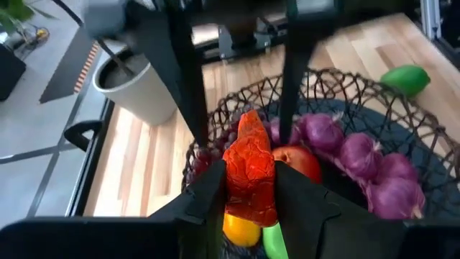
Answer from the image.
The long red pepper at pixel (250, 173) lies roughly 1.7 cm from the fingertips.
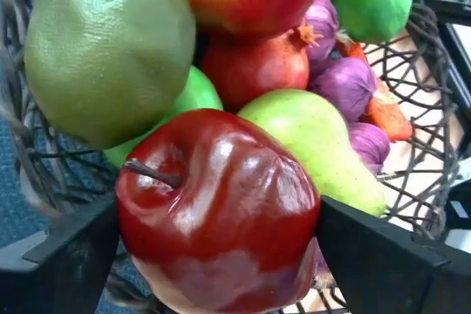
The red apple lies roughly 2.7 cm from the fingertips.
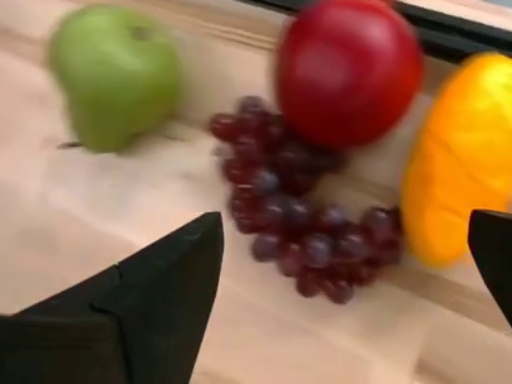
The orange-yellow fruit lies roughly 10.0 cm from the fingertips.
